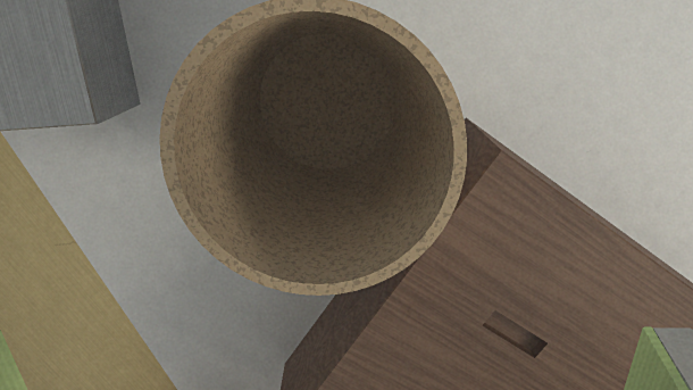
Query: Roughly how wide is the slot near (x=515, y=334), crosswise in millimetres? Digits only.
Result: 7
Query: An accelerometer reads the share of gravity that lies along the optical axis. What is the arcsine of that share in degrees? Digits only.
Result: 73
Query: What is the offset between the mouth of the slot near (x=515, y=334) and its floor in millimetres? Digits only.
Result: 4
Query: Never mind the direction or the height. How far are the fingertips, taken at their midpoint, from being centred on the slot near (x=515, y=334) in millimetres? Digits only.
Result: 71
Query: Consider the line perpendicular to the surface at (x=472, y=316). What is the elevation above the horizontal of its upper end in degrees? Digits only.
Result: 90
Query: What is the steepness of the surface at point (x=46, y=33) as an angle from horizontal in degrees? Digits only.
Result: 0
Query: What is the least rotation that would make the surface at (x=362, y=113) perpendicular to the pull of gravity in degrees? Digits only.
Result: 0
